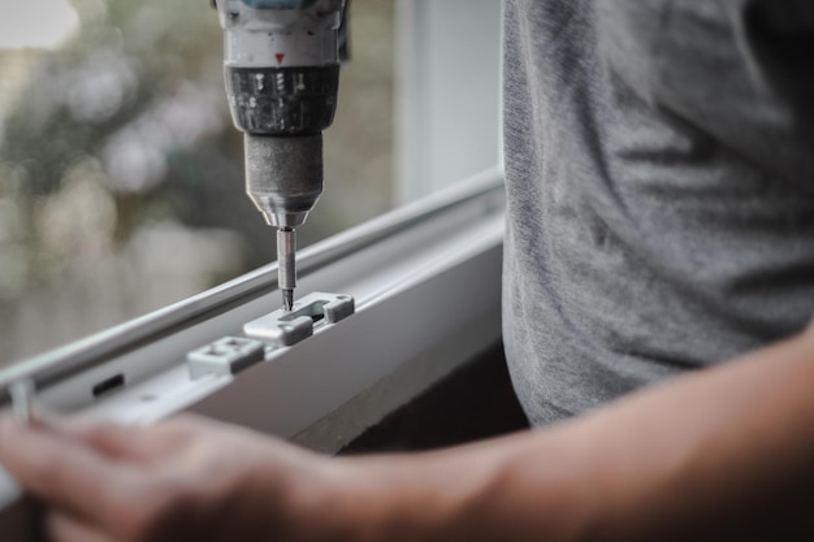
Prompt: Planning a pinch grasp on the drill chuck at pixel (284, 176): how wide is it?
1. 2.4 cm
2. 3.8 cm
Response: 2

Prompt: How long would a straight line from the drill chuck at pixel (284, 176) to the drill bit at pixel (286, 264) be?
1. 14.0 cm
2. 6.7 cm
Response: 2

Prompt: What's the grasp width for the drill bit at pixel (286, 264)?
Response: 1.0 cm.

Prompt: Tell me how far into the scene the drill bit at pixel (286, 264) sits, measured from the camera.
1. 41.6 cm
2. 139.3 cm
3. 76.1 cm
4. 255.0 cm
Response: 3

